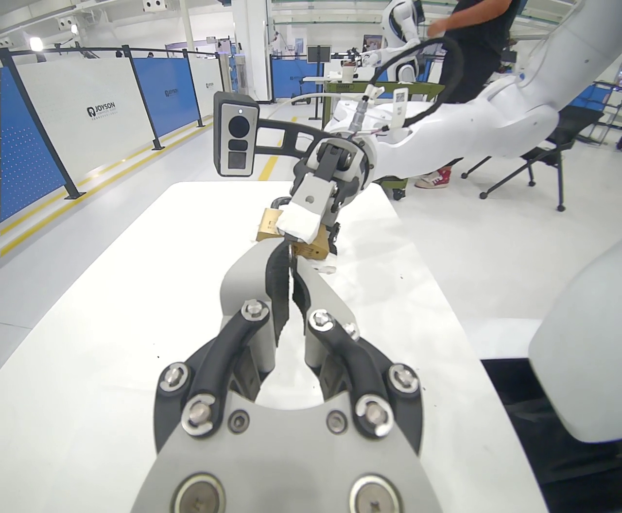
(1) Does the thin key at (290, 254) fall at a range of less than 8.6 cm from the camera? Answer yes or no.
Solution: no
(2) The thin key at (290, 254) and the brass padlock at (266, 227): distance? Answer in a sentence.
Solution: I'd say 3.0 cm.
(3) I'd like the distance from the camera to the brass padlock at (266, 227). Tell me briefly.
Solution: Maybe 14.3 cm.
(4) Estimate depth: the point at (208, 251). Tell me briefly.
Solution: Approximately 42.5 cm.
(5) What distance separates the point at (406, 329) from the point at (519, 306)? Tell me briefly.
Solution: Estimated: 127.6 cm.
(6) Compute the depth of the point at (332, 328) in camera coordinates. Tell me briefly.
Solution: Roughly 8.4 cm.
